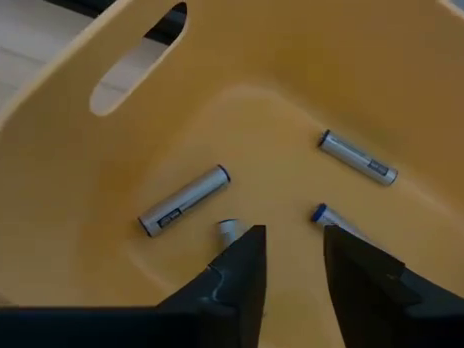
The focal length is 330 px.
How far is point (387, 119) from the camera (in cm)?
15.5
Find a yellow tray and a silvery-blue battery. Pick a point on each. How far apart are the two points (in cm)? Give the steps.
Yellow tray: at (389, 71), depth ~ 13.7 cm
Silvery-blue battery: at (164, 213), depth ~ 14.3 cm
Difference across the image ~ 11.4 cm
Depth difference = 14.3 - 13.7 = 0.6 cm
Total distance = sqrt(difference across the image**2 + depth difference**2) = sqrt(11.4**2 + 0.6**2) = 11.4 cm
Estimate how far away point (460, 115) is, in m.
0.133
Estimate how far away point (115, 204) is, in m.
0.137
